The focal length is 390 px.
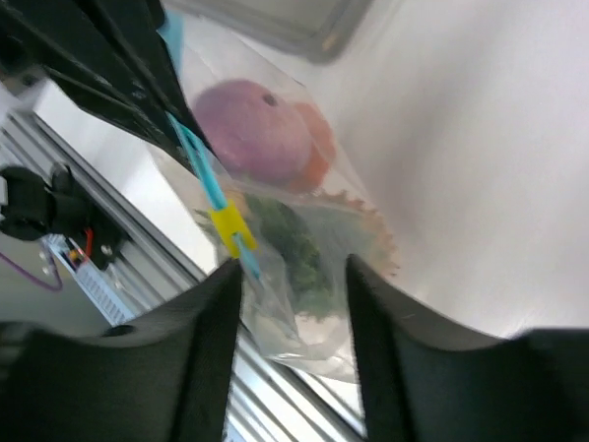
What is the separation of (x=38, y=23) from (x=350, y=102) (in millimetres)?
361

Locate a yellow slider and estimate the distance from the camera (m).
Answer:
(230, 226), 0.153 m

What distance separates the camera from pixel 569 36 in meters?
0.363

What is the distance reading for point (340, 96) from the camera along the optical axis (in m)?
0.453

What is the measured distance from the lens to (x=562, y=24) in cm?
36.7

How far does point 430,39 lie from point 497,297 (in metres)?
0.280

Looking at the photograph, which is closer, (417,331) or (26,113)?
(417,331)

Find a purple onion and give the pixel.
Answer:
[250, 129]

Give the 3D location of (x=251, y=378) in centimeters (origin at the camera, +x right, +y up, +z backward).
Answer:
(-5.1, -18.6, -45.1)

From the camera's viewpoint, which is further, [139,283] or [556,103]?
[139,283]

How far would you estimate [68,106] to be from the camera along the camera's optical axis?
661 millimetres

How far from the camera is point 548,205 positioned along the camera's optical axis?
353mm

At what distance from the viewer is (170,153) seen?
16.4 cm

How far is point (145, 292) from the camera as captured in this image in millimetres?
541

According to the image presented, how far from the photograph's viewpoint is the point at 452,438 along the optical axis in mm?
55

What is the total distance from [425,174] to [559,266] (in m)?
0.148

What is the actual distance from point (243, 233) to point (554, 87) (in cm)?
36.3

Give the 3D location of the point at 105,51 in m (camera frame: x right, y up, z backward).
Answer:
(-0.068, 0.061, -0.139)

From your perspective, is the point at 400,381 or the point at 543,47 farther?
the point at 543,47
